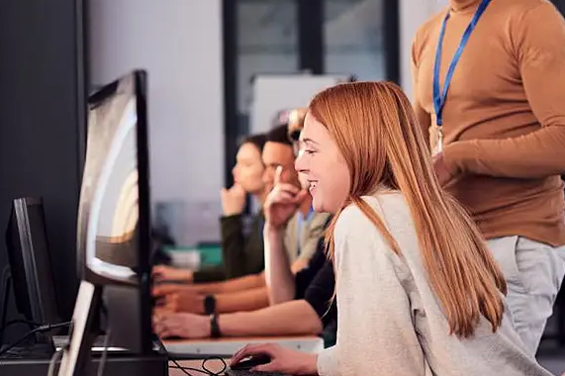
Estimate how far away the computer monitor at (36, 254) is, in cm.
215.4
